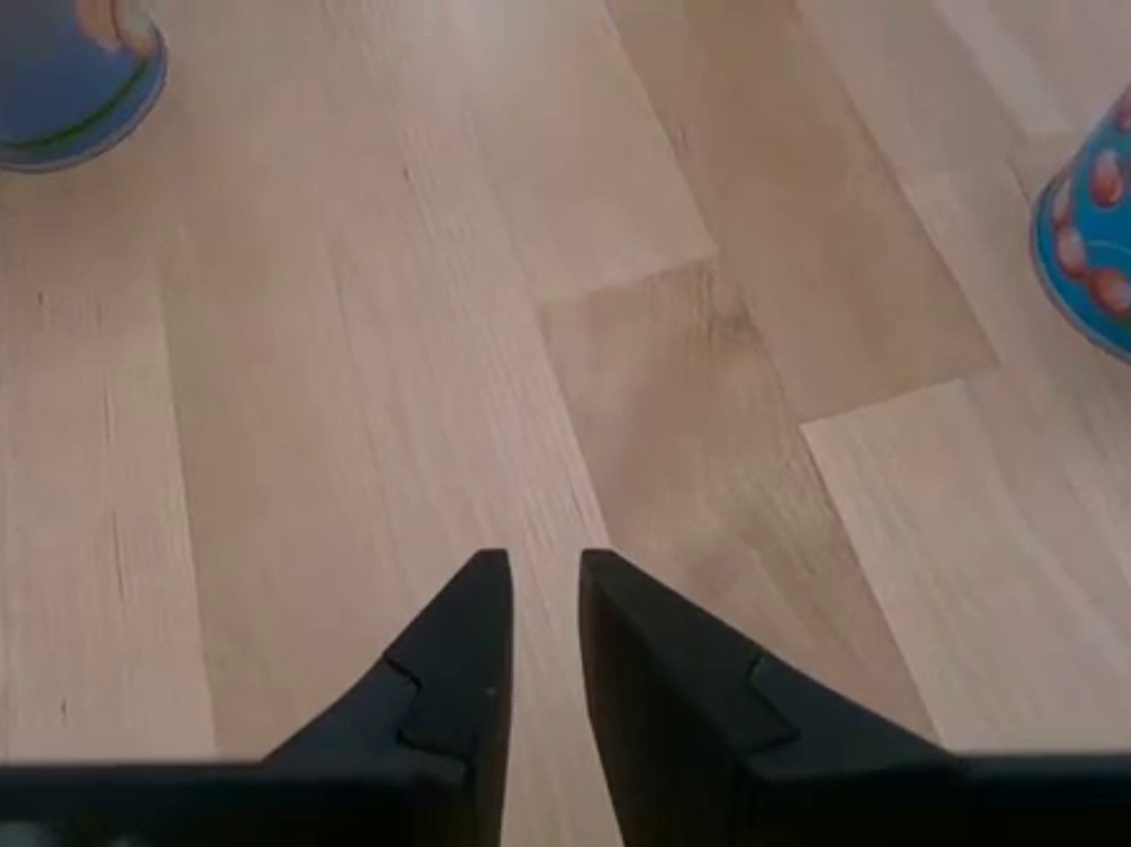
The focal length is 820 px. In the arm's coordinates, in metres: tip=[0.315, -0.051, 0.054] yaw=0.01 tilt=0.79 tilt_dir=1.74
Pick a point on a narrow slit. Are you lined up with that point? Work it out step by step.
Narrow slit: at (542, 630)
Where the gripper would land if lowered vertically: (582, 673)
Gap right in the image: about -0.008 m
Gap up in the image: about 0.009 m
Image right, in the arm's axes = (cos(yaw), sin(yaw)) = (cos(0.01), sin(0.01)) = (1.000, 0.010)
Image up, in the arm's axes = (-sin(yaw), cos(yaw)) = (-0.010, 1.000)
Move = gap right * image right + gap up * image up = -0.008 * (1.000, 0.010) + 0.009 * (-0.010, 1.000) = (-0.008, 0.009) m
New position = tip + move = (0.315, -0.051) + (-0.008, 0.009) = (0.307, -0.042) m
Length of the move = sqrt((-0.008)^2 + 0.009^2) = 0.012 m
Lined up (within 0.02 m)? 0.012 < 0.02, so yes
